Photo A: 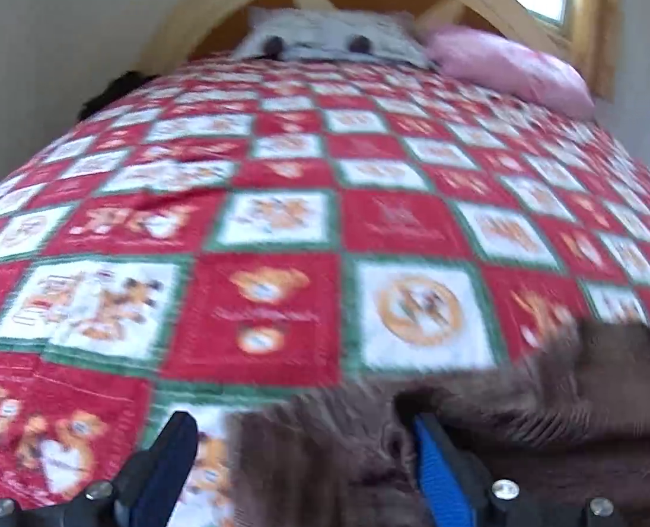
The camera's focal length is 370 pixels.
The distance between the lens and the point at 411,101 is 63.3 centimetres.
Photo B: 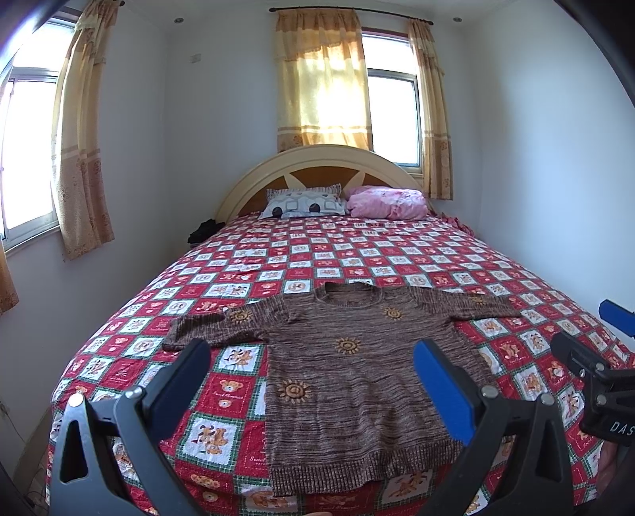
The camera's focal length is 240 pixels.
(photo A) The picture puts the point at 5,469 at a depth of 10.7 centimetres.
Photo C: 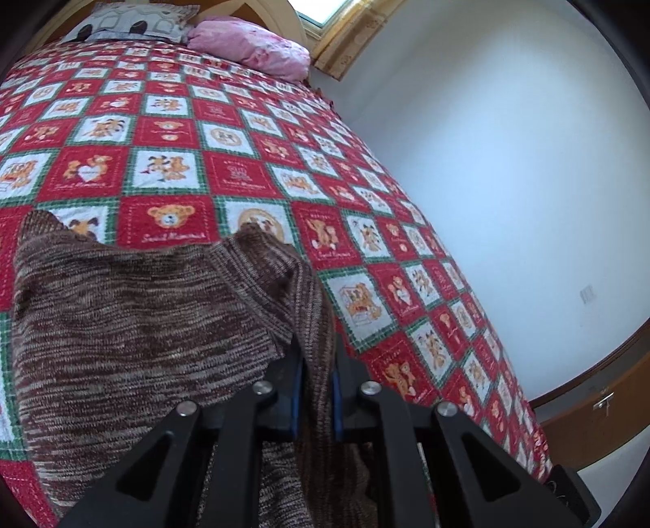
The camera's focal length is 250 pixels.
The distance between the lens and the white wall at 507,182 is 101.2 centimetres.
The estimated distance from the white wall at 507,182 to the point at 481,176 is 17.1 centimetres.
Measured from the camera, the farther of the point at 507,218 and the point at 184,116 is the point at 507,218.
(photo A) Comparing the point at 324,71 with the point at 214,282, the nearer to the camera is the point at 214,282.
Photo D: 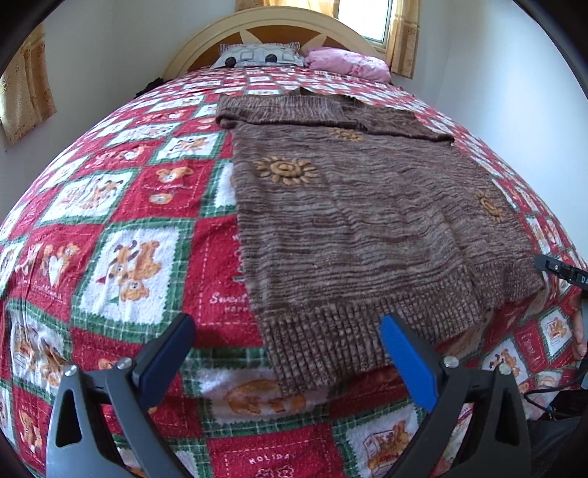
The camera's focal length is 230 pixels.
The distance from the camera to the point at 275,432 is 12.2 centimetres.
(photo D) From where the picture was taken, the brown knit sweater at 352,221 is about 16.0 centimetres away.
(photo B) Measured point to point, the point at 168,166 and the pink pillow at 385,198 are 198.0 centimetres apart.
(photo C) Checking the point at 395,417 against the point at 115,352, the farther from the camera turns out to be the point at 115,352.
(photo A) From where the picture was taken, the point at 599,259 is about 27.7 centimetres away.
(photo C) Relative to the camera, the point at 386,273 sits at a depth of 34.6 centimetres.
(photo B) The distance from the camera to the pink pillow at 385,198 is 159.6 centimetres.
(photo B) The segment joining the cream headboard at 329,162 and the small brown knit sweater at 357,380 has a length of 181.3 centimetres.
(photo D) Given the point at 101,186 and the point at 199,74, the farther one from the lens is the point at 199,74.
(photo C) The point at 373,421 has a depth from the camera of 6.6 centimetres.
